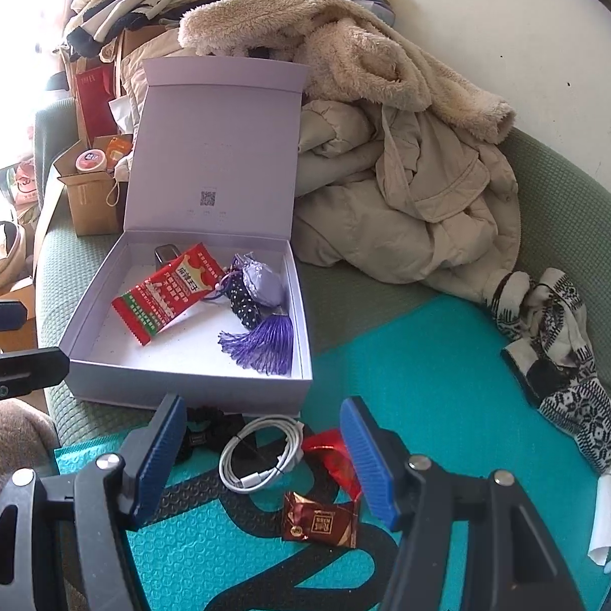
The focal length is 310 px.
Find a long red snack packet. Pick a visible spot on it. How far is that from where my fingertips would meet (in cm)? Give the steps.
Where the fingertips would meet: pixel (264, 402), depth ≈ 12.9 cm
Long red snack packet: pixel (154, 302), depth ≈ 32.2 cm
Ahead = object depth − fingertip depth = 32.2 − 12.9 = 19.3 cm
Right of the fingertips ≈ -11.8 cm
Down from the fingertips ≈ -5.2 cm
Straight-line distance = √(ahead² + right² + down²) = √(19.3² + (-11.8)² + (-5.2)²) = 23.2 cm
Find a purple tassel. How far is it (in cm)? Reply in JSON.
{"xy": [265, 348], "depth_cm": 31.9}
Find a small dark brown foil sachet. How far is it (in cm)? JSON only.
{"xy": [310, 521], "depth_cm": 20.2}
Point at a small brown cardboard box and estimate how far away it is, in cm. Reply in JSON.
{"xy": [89, 191], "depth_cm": 40.0}
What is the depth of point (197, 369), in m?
0.302
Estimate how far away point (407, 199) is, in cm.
38.5
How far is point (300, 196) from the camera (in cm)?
44.2
